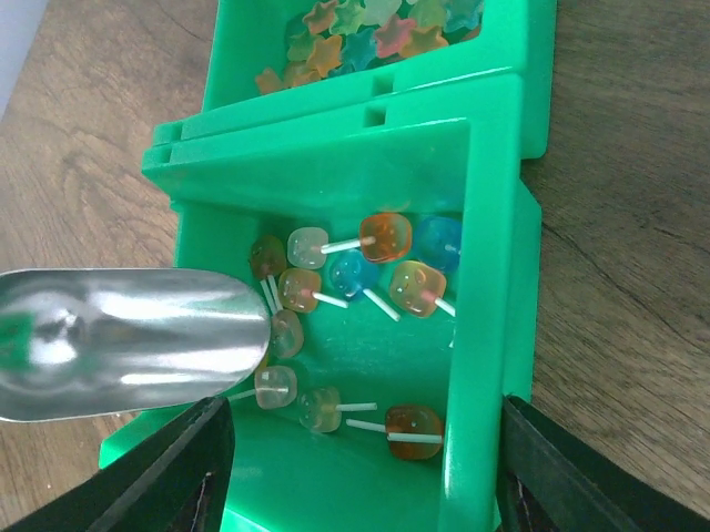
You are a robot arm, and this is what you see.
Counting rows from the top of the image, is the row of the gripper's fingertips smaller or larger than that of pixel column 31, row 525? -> Smaller.
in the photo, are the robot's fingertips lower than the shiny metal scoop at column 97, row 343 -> Yes.
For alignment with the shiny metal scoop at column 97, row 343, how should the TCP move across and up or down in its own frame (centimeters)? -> 10.1 cm left / 2.5 cm down.
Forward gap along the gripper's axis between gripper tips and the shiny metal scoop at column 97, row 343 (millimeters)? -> 64 mm.
